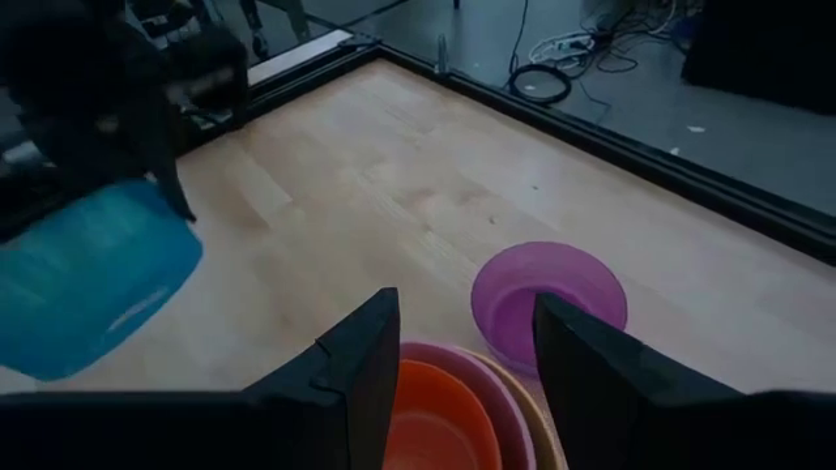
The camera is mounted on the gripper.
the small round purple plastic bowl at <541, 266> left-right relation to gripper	right
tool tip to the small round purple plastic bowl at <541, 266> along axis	0.254m
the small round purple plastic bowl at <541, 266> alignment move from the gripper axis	right by 0.098m; down by 0.104m
